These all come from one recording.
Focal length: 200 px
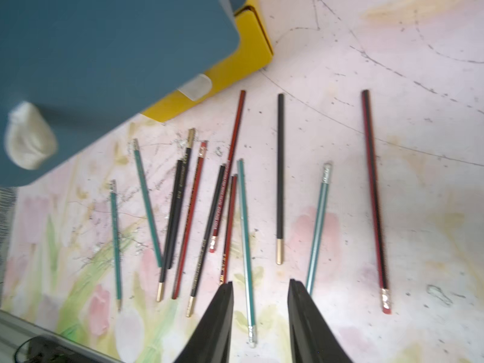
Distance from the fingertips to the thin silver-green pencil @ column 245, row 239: 140 millimetres.
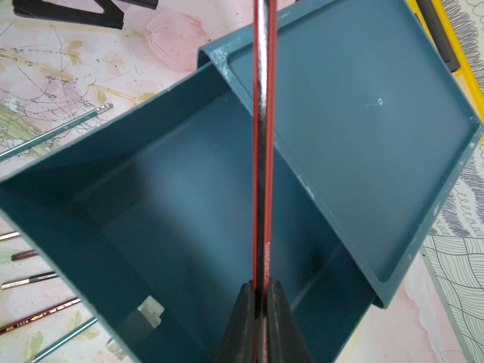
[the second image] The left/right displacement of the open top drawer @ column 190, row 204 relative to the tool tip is 57 millimetres left.
